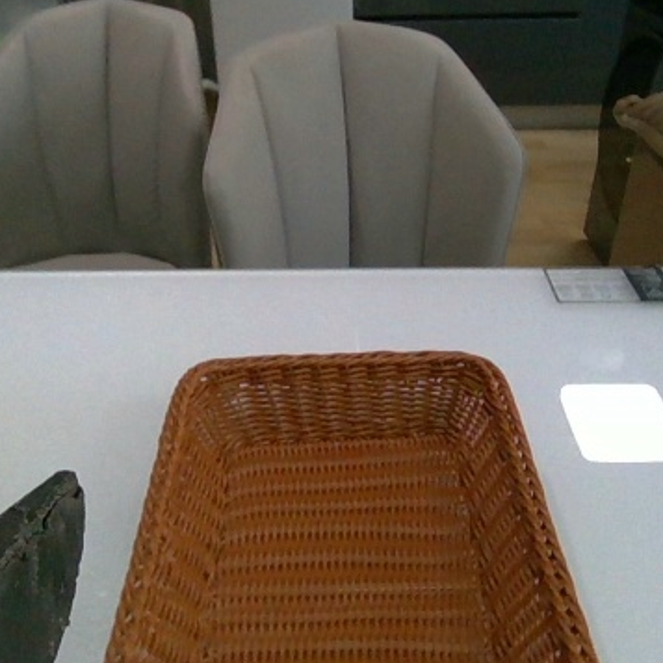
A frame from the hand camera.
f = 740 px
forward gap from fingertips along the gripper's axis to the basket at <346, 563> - 26.3 centimeters.
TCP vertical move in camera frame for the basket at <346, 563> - Down.
